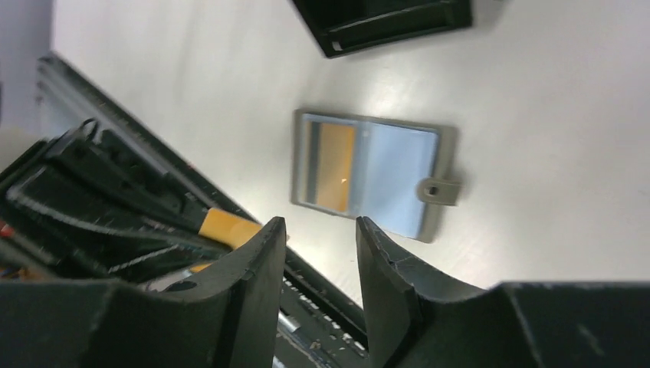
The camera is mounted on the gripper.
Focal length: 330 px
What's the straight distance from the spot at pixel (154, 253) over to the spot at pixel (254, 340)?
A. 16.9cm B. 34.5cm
A
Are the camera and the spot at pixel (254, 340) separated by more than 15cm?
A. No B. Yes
A
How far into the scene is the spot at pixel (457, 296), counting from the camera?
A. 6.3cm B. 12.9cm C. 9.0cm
A
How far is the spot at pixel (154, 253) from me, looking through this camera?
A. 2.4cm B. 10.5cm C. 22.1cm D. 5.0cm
C
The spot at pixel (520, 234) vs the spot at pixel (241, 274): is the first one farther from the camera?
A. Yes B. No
A
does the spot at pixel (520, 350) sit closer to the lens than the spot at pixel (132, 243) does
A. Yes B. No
A
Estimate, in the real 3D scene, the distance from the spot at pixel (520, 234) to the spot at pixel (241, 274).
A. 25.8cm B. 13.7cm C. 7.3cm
A
